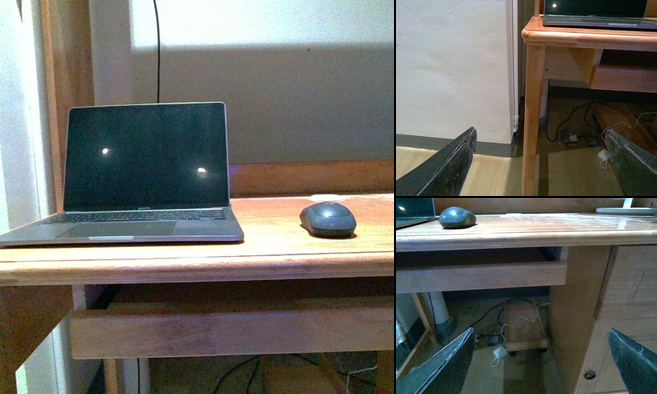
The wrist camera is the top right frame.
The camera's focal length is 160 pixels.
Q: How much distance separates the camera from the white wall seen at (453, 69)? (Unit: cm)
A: 68.6 cm
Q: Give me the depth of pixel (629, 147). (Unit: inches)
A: 3.2 in
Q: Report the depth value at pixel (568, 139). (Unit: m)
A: 1.076 m
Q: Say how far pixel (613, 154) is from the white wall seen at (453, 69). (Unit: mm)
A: 710 mm
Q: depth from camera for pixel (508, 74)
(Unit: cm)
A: 68.7 cm
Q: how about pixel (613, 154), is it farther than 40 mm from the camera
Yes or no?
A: Yes
